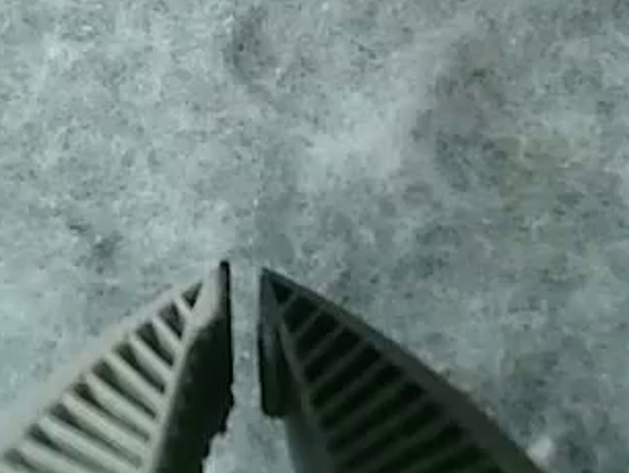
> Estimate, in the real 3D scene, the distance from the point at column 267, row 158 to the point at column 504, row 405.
Roughly 5.5 cm.
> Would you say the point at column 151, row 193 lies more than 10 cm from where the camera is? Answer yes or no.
yes
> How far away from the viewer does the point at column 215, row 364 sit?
The camera is 12.2 cm from the point at column 215, row 364.
